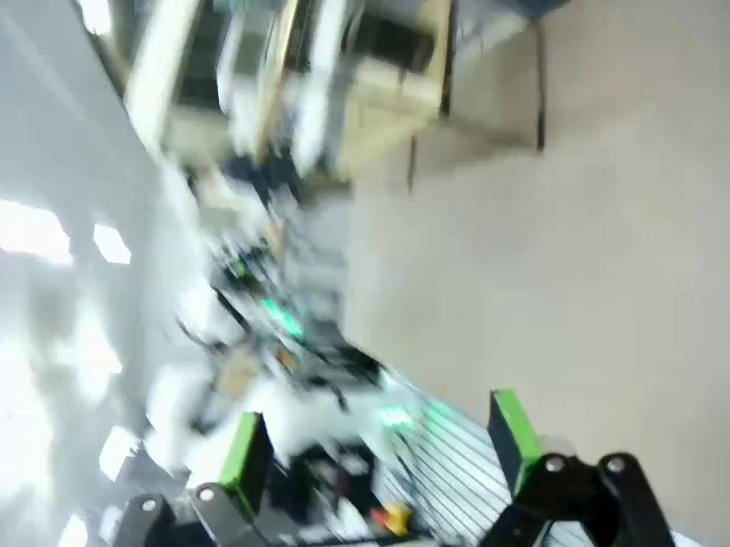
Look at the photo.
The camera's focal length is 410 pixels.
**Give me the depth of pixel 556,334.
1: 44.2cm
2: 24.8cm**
1

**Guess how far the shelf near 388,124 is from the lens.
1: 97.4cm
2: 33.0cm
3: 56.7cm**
3

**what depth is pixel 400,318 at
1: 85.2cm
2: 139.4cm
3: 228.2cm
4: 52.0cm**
1

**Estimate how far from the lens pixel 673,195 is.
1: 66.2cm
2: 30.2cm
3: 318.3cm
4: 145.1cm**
2

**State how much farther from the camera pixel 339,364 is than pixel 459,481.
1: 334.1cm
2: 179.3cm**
2

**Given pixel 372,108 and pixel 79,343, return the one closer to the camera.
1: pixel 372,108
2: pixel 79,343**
1

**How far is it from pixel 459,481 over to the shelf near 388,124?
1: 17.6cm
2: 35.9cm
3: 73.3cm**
3

